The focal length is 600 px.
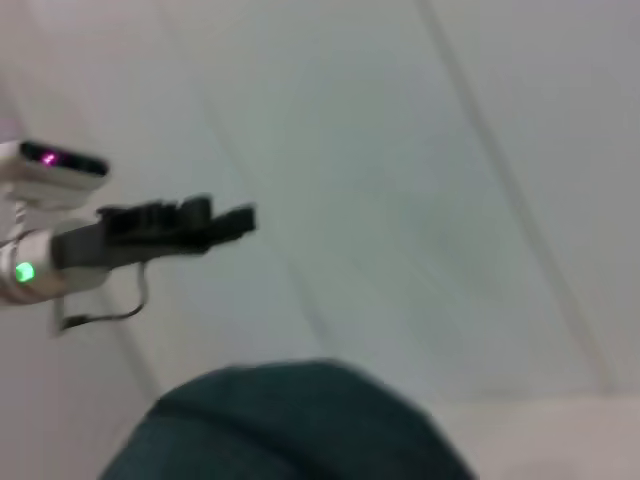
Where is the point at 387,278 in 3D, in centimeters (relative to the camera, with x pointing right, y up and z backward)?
(7.0, -4.2, -69.6)

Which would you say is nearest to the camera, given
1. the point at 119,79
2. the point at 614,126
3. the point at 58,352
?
the point at 614,126

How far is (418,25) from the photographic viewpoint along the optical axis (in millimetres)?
537

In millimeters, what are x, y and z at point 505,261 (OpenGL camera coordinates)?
(167, -18, -568)

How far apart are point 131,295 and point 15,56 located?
1.785 ft

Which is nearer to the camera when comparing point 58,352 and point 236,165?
point 236,165

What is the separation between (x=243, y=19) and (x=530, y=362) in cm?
48.6

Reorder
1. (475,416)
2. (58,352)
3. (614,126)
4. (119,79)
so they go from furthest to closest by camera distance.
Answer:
(58,352)
(119,79)
(475,416)
(614,126)

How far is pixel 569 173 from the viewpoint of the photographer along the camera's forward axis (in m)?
0.491

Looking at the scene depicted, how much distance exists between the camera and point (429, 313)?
0.671 metres

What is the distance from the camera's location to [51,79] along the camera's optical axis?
1.164 m

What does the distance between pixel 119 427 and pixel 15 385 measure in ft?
0.834

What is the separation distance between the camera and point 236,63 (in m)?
0.739

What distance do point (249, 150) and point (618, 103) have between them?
1.534ft

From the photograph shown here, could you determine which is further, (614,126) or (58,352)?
(58,352)

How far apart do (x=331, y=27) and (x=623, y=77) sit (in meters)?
0.284

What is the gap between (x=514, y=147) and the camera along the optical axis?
0.516 metres

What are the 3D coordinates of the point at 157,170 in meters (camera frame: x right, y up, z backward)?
(-0.279, 0.118, -1.000)

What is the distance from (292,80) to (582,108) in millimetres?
324

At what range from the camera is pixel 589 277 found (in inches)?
20.26

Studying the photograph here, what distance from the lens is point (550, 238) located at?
52.5cm

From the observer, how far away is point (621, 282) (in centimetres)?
49.7

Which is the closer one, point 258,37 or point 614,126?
point 614,126
